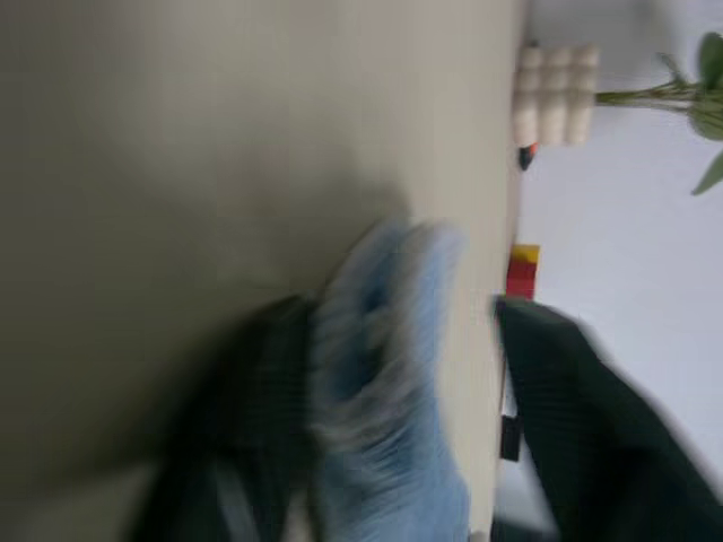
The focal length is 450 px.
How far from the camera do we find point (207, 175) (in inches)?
2.65

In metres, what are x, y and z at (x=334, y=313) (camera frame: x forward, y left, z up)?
(0.090, 0.005, -0.008)

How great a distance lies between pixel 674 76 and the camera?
461 mm

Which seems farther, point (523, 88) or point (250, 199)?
point (523, 88)

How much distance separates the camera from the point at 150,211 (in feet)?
0.198

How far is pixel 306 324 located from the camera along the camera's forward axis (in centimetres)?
8.4

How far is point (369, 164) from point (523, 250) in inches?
23.40

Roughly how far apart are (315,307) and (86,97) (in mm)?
53

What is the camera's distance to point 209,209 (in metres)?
0.069

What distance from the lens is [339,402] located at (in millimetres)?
83

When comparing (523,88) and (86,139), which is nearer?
(86,139)

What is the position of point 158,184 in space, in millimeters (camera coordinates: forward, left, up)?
(61, 27, 12)

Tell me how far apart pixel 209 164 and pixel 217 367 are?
3.2 cm

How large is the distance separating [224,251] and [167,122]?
21 millimetres

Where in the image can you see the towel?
(380, 372)

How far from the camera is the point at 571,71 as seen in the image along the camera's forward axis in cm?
46.3

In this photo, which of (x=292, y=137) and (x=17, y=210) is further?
(x=292, y=137)

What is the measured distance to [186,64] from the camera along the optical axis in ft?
0.200
